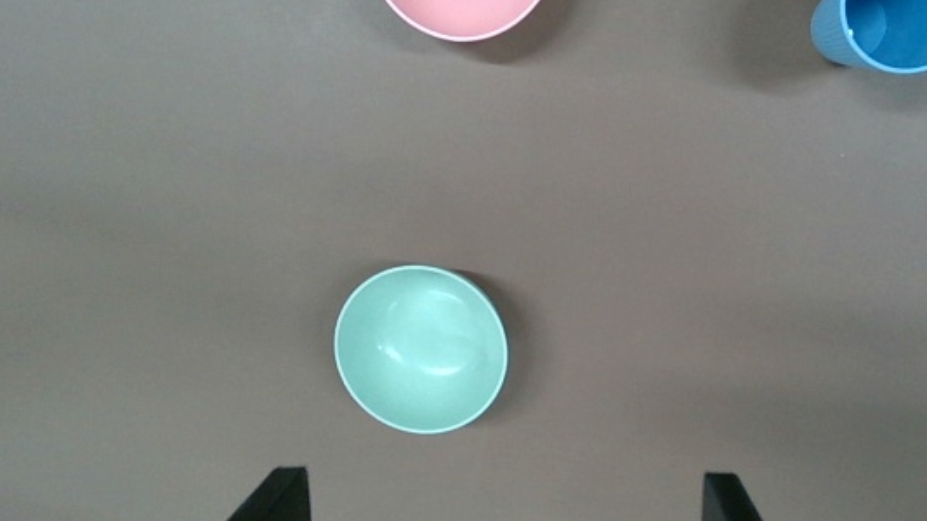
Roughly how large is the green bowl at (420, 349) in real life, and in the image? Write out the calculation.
Real size ≈ 13.6 cm
Edges: (334, 349), (507, 349)
Size in pixels = 507 - 334 = 173 px
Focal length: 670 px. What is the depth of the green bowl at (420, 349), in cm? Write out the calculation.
Distance from the camera = focal length × real size / size in pixels = 670 × 13.6 / 173 = 52.7 cm
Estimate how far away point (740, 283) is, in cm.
53.8
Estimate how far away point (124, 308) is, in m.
0.58
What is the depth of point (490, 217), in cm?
54.4
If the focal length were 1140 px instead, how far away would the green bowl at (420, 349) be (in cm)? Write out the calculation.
Distance from the camera = focal length × real size / size in pixels = 1140 × 13.6 / 173 = 89.6 cm
